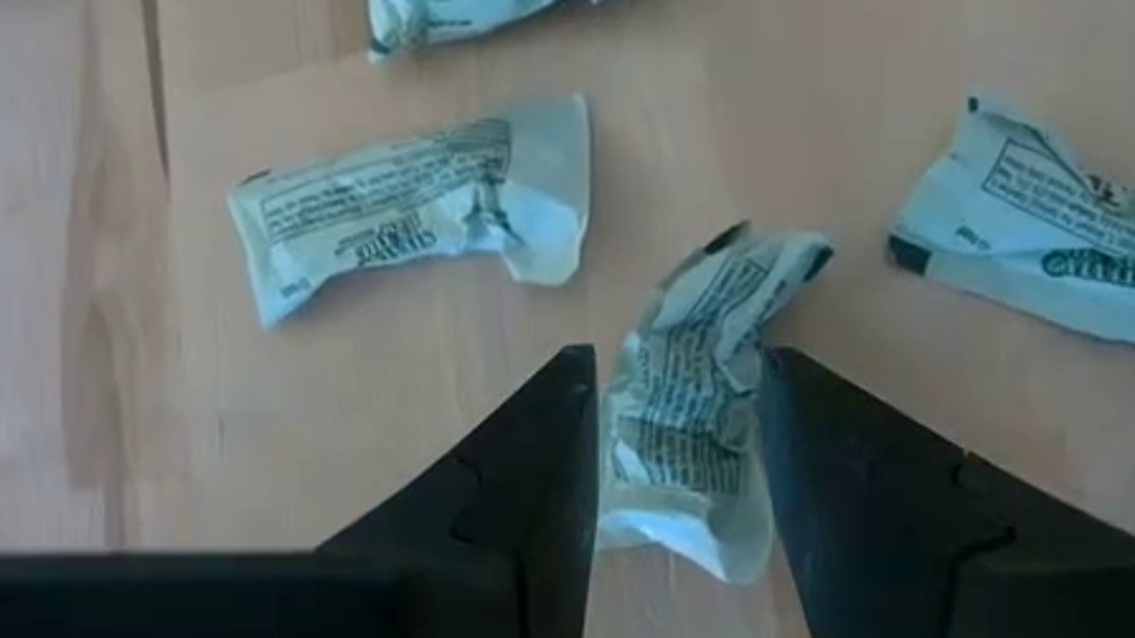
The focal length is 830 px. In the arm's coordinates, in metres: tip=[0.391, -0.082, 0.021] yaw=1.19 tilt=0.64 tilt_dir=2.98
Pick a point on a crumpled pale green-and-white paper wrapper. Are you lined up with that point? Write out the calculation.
Crumpled pale green-and-white paper wrapper: pixel (694, 397)
Spot straight below the gripper: (684, 384)
Error right in the picture ~ 0.001 m
Error up in the picture ~ -0.002 m
Picture right, in the arm's axes = (cos(yaw), sin(yaw)) = (cos(1.19), sin(1.19)) = (0.372, 0.928)
Picture up, in the arm's axes = (-sin(yaw), cos(yaw)) = (-0.928, 0.372)
Move = error right * picture right + error up * picture up = 0.001 * (0.372, 0.928) + (-0.002) * (-0.928, 0.372) = (0.002, 0.000) m
Goal = tip + move = (0.391, -0.082) + (0.002, 0.000) = (0.393, -0.082) m
Distance to move = sqrt(0.002**2 + 0.000**2) = 0.002 m
Lined up (within 0.02 m)? 0.002 < 0.02, so yes
